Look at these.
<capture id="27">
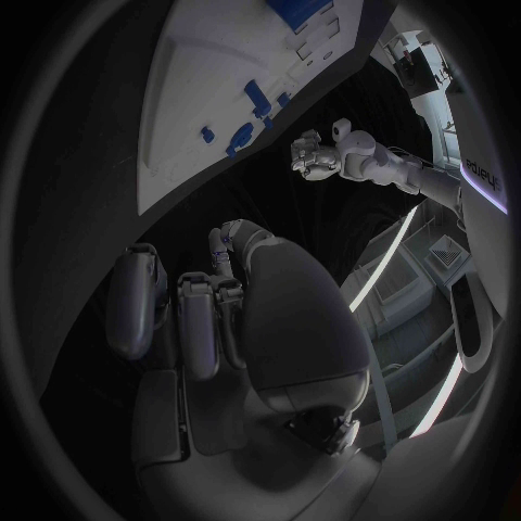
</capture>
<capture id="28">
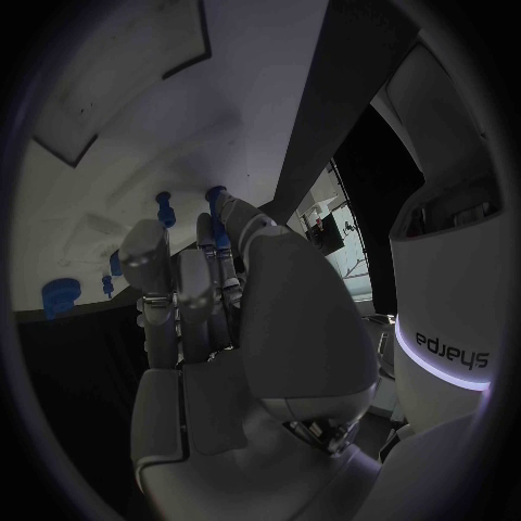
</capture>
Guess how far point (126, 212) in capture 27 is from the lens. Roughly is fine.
It's about 155 mm away.
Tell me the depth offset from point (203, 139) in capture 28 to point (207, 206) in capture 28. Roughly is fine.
About 75 mm.
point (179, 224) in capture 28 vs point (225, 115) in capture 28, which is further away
I think point (179, 224) in capture 28.
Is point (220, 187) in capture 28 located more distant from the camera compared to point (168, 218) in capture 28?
Yes.
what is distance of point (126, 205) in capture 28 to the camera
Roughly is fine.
83 mm from the camera.
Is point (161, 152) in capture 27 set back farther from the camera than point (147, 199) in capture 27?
No.
